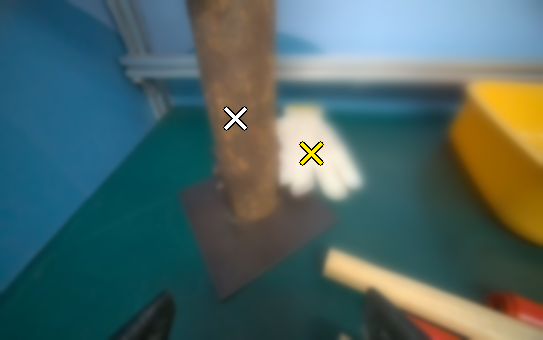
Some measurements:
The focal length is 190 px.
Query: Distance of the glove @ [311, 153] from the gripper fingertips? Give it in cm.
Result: Around 21.2 centimeters
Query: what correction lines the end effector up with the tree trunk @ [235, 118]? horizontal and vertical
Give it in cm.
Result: Left: 2.2 centimeters; up: 6.8 centimeters
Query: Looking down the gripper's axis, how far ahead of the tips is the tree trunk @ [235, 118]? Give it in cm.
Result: Around 6.7 centimeters
